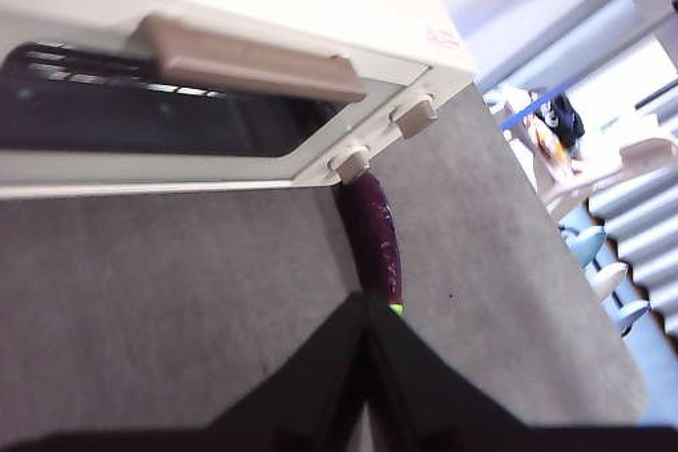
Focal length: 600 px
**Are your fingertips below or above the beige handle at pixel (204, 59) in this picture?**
Below

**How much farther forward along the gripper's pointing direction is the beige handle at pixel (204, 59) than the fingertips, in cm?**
16.3 cm

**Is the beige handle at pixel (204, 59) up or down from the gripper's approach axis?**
Up

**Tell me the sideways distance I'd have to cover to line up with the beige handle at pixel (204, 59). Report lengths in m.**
Left 0.071 m

